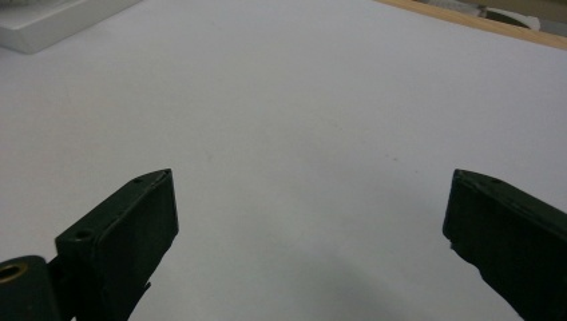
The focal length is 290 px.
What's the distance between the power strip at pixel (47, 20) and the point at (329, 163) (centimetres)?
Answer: The straight-line distance between the power strip at pixel (47, 20) and the point at (329, 163) is 30.3 cm.
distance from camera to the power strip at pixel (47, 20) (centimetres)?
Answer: The distance from the camera to the power strip at pixel (47, 20) is 27.6 cm.
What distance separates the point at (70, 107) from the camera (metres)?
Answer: The point at (70, 107) is at a depth of 0.221 m.
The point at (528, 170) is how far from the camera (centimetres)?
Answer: The estimated depth of the point at (528, 170) from the camera is 17.7 cm.
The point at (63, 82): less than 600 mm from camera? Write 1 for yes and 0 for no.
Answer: 1
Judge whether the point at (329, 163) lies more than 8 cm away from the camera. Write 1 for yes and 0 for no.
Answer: 1
